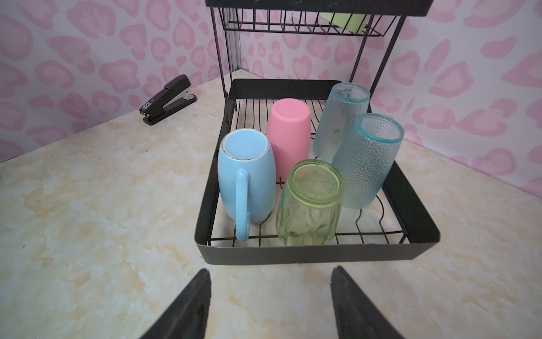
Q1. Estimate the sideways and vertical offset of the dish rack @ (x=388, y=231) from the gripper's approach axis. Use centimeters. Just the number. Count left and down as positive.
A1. -17.7, 11.2

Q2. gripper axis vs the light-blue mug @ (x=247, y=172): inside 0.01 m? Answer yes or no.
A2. No

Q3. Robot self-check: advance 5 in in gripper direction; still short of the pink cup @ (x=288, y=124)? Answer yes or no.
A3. Yes

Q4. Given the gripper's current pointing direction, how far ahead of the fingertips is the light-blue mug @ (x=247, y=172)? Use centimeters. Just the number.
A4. 12.5

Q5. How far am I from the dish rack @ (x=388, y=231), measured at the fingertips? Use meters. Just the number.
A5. 0.255

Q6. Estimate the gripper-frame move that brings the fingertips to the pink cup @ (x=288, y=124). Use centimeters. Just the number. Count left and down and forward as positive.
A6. -3.0, -2.3, 20.0

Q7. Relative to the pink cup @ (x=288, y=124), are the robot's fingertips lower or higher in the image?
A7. Lower

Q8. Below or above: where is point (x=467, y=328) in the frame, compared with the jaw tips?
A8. Below

